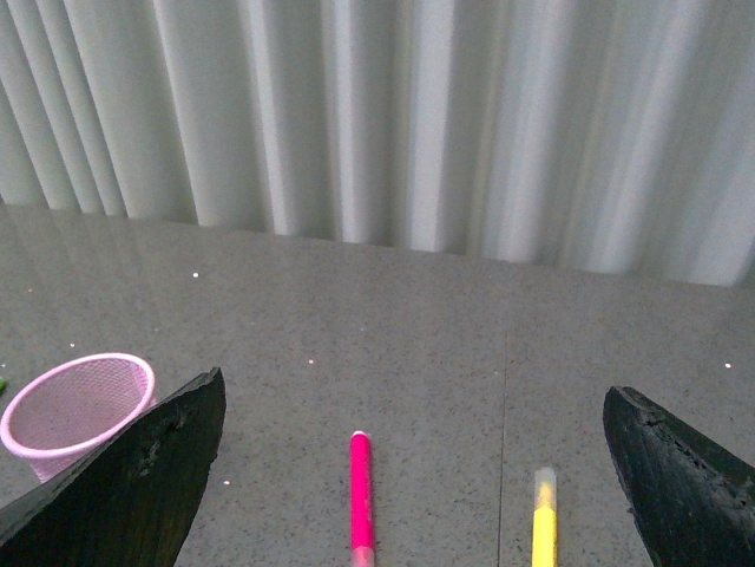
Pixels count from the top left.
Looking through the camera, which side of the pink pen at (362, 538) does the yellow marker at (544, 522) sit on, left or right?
Right
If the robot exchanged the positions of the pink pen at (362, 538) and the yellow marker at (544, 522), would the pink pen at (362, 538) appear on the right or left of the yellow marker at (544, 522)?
Right
